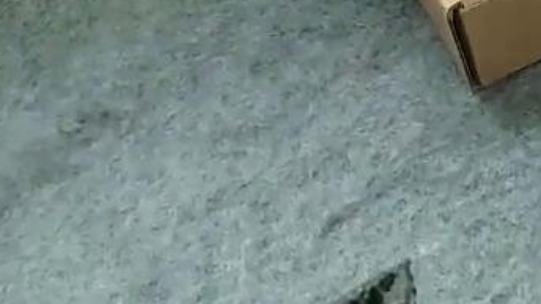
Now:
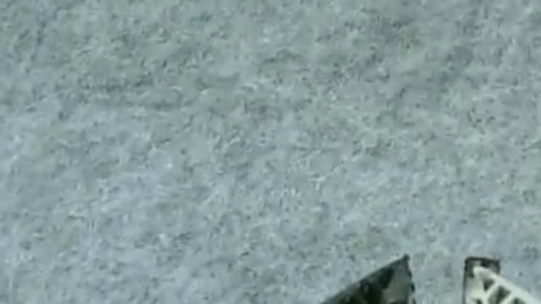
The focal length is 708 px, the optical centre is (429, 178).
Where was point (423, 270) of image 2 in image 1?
out of view
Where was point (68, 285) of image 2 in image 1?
out of view
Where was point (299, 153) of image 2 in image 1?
out of view
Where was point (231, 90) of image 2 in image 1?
out of view
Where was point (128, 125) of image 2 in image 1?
out of view
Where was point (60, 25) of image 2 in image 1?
out of view
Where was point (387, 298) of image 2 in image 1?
on the gripper
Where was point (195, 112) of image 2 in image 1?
out of view
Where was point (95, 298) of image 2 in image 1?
out of view
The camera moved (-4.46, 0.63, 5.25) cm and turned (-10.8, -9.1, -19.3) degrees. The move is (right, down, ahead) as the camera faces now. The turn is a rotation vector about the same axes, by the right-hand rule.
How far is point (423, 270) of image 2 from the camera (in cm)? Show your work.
Same point in image 1: out of view, so can't triangulate
Depth by eye ≈ 16.7 cm
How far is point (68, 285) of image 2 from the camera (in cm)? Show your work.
Same point in image 1: out of view, so can't triangulate
Depth by eye ≈ 18.9 cm
